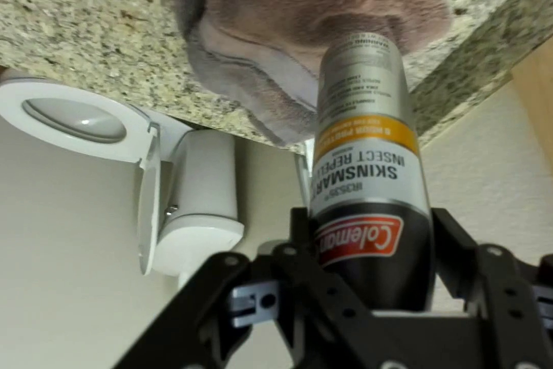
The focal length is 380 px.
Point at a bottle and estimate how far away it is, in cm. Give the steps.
Position in the image: (366, 149)
Edge pixels: (310, 186), (422, 166)
Span in pixels = sqrt((422 - 310)^2 + (186 - 166)^2) = 114 px
Physical span ≈ 4.9 cm
Distance from the camera = focal length * physical span / span in pixels = 380 * 4.9 / 114 = 16.3 cm
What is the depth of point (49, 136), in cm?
129.7
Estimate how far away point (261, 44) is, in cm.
32.5
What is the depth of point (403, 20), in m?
0.290
